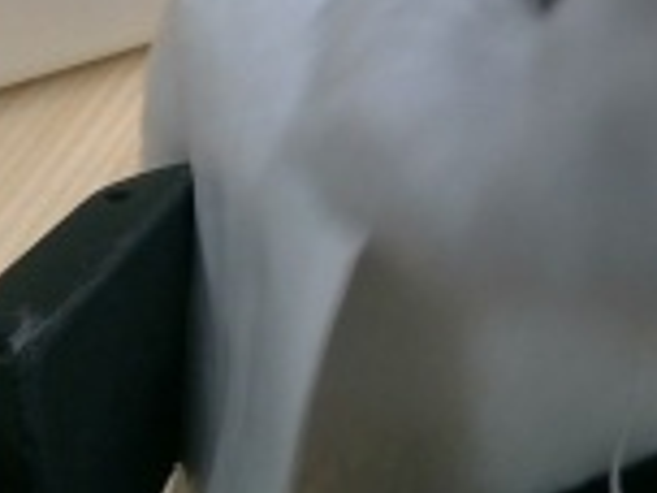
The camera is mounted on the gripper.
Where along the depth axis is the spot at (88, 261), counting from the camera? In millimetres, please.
81 millimetres

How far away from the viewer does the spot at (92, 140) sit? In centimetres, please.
31.1 centimetres

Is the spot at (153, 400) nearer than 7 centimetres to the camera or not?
nope

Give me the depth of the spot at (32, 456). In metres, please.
0.073 metres

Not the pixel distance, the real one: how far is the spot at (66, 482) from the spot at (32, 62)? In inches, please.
9.9 inches

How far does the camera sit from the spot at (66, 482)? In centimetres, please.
7.7 centimetres

